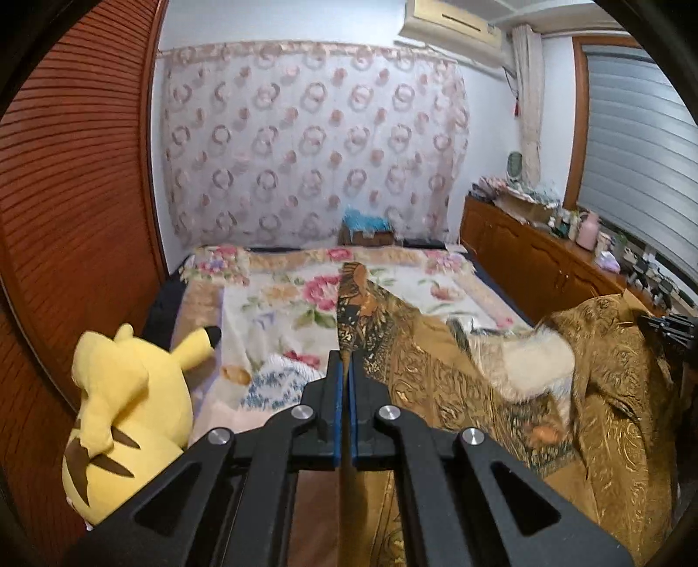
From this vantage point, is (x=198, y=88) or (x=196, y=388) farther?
(x=198, y=88)

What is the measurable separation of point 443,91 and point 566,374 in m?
2.108

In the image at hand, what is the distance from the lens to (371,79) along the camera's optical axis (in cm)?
141.6

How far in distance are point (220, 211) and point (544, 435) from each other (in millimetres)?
1991

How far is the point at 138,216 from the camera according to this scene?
0.719m

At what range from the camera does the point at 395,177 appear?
5.975 feet

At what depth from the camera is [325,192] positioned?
1.802 meters

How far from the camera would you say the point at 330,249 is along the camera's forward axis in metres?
1.312

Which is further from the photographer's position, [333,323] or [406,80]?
[406,80]

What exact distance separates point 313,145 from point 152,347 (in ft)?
5.359

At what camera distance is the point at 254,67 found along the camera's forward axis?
1227 mm

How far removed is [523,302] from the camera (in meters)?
1.491

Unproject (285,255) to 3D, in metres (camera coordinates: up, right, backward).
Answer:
(0.162, -0.279, -1.231)

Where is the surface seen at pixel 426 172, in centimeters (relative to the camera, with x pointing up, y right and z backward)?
(88.5, 60.5, -181.0)

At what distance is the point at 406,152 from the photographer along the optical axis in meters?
1.733

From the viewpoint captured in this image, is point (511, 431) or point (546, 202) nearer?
point (511, 431)

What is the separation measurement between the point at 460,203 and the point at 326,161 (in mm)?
1150
